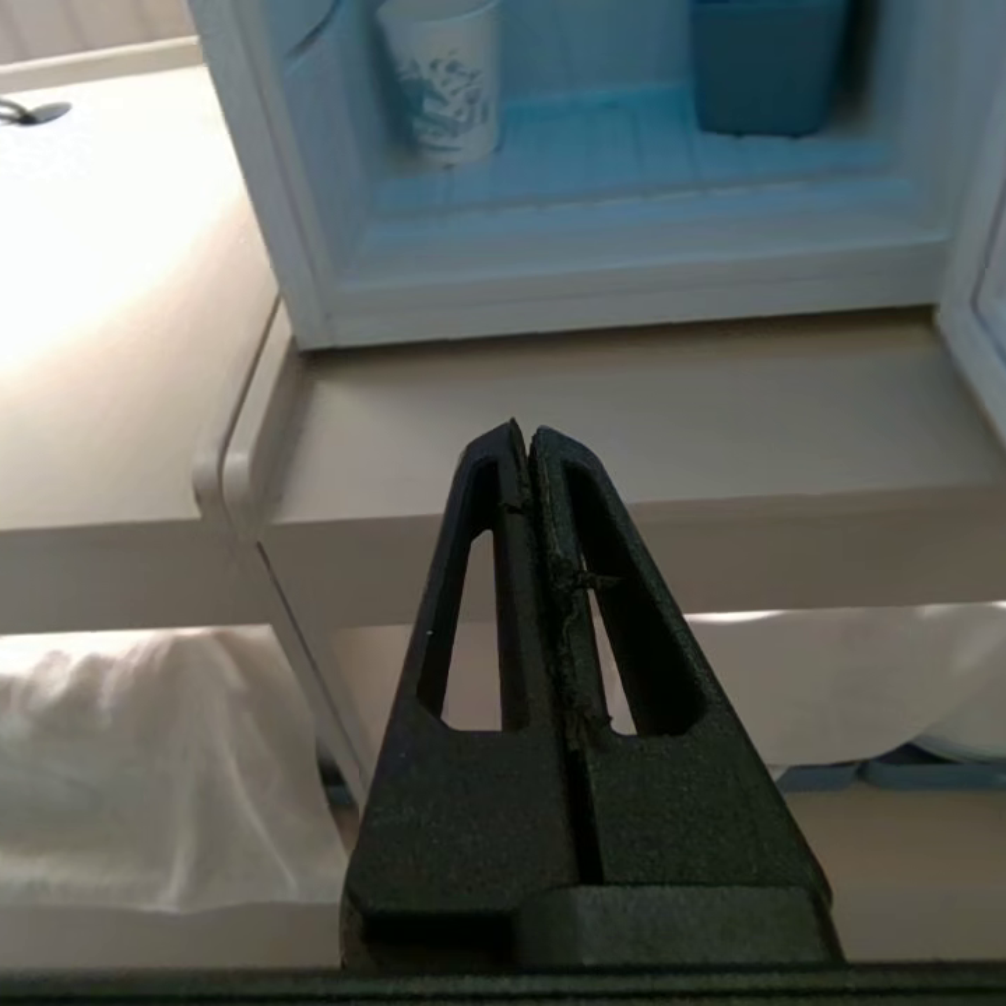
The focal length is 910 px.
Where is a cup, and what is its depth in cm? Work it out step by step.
Position in the image: (457, 67)
Edge pixels: (398, 83), (498, 82)
Size in pixels = √((498 − 398)² + (83 − 82)²) = 100 px
Actual size ≈ 6.0 cm
Distance = focal length × actual size ÷ size in pixels = 910 × 6.0 ÷ 100 = 54.6 cm
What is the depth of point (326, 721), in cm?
62.4
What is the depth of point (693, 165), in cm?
52.7
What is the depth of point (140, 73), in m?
0.963
